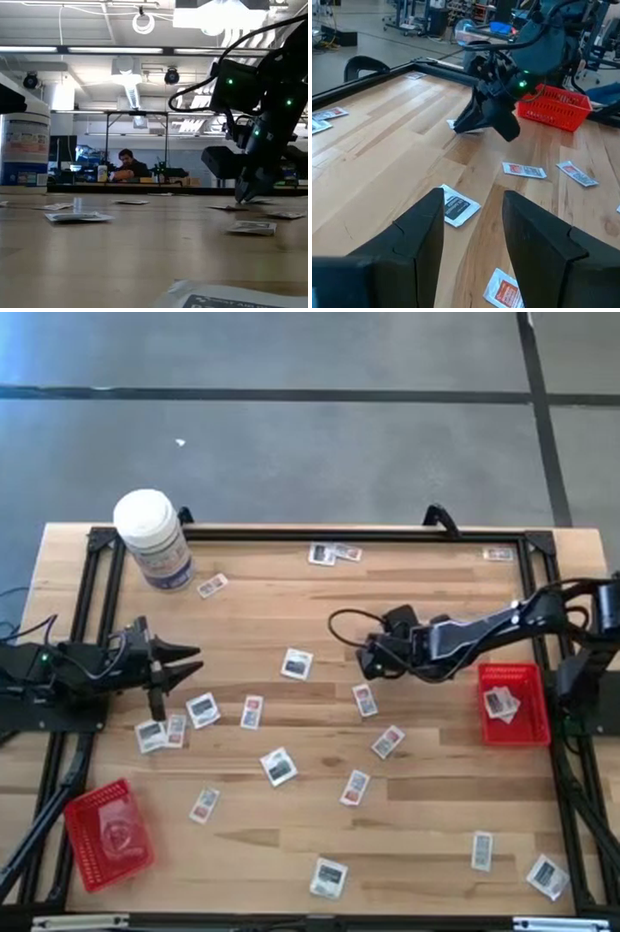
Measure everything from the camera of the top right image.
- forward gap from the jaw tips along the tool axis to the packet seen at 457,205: 0.192 m.
